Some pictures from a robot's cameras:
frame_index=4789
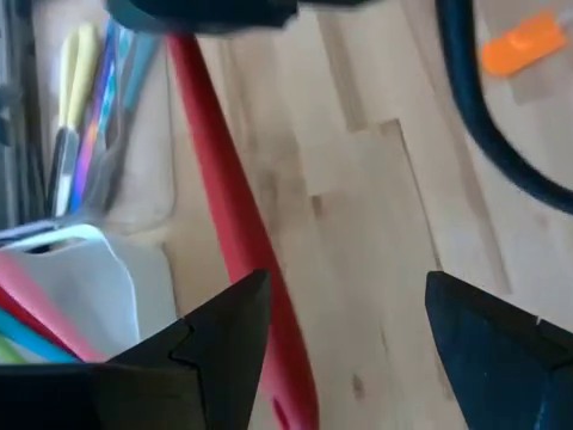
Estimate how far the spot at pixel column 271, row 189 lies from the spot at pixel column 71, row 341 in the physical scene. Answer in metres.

~0.198 m

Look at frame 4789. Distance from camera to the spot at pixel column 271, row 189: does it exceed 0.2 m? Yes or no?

yes

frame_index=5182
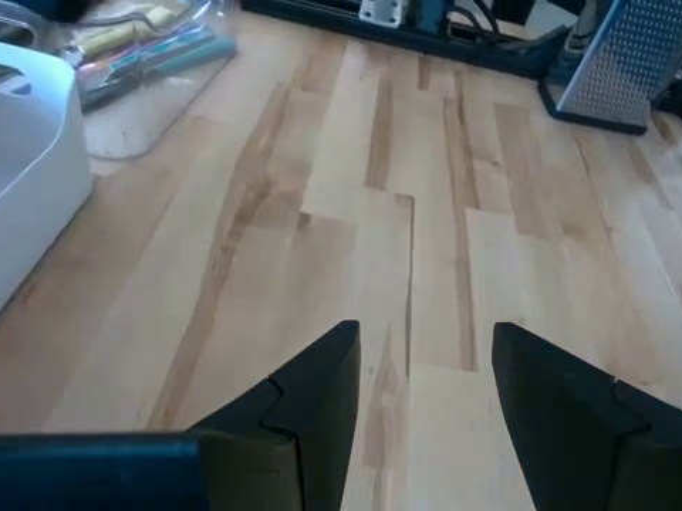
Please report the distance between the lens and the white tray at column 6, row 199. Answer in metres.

~0.245 m

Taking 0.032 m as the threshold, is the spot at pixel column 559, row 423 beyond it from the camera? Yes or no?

yes

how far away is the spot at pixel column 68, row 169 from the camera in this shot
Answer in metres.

~0.293 m

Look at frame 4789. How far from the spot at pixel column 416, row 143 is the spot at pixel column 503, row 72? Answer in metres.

~0.086 m

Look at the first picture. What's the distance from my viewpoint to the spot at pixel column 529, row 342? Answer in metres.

~0.063 m

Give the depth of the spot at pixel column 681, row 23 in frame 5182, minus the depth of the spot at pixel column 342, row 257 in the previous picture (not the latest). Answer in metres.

0.123 m

